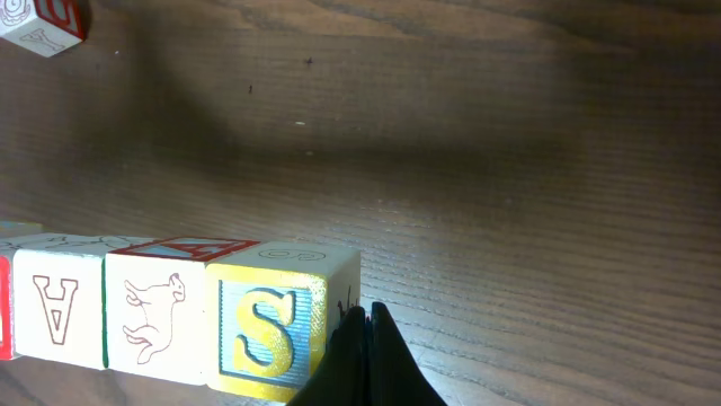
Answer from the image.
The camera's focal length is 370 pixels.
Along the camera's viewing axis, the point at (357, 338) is 2.9 inches out.
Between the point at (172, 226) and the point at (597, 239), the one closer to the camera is the point at (597, 239).
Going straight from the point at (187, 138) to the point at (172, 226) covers 2.1 inches.
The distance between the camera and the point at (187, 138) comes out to 8.5 inches.
